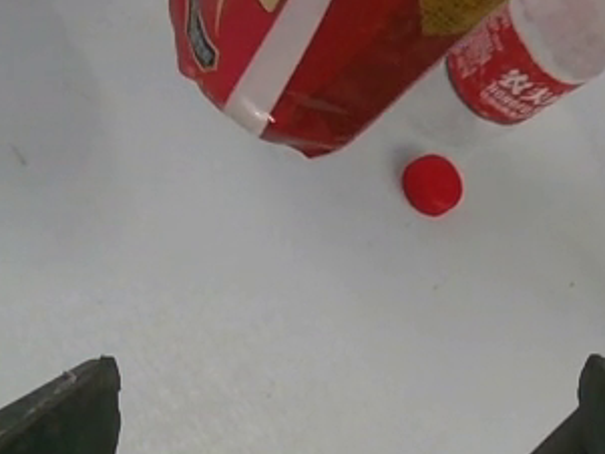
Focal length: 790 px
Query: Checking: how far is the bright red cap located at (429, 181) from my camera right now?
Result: 40.8 centimetres
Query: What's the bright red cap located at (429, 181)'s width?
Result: 3.2 centimetres
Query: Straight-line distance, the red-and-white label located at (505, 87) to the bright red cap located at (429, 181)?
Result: 6.3 centimetres
